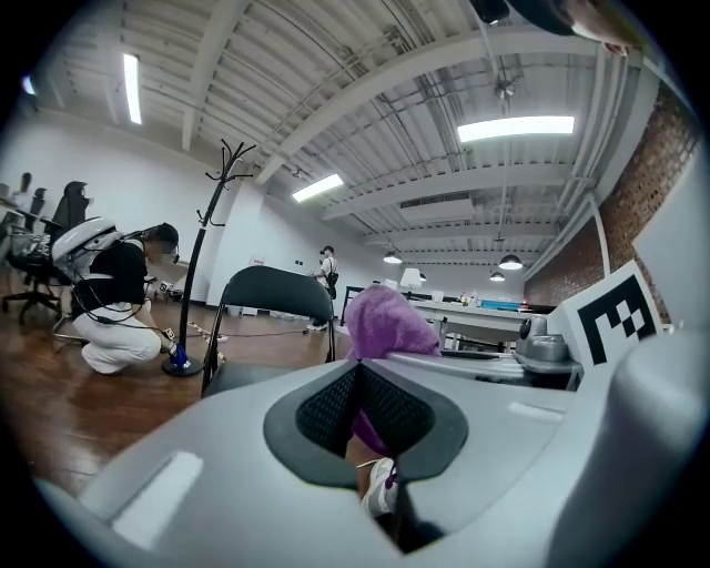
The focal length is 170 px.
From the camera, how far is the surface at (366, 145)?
around 2.16 m

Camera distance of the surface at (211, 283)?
around 2.46 m

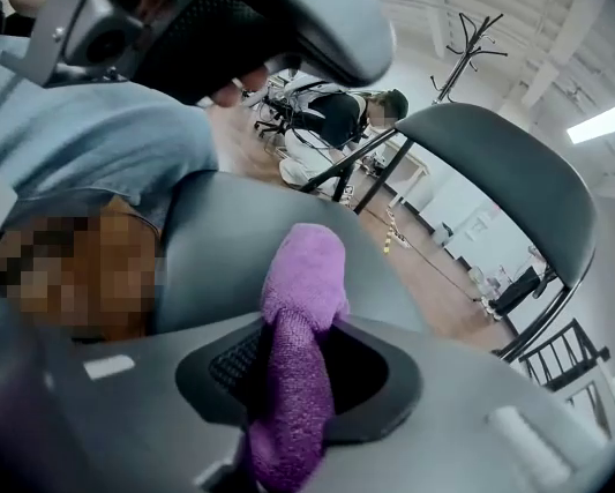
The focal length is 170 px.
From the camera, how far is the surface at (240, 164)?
around 1.18 m

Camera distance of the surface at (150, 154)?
around 0.13 m

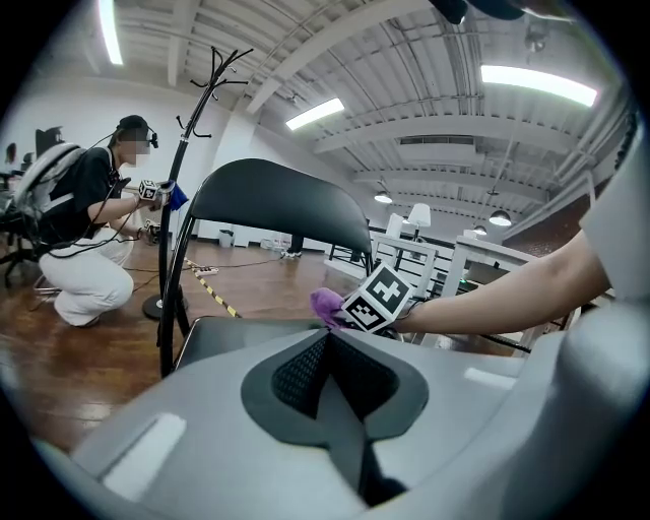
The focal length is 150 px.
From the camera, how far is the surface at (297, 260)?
around 2.87 m

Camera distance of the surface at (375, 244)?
around 1.38 m

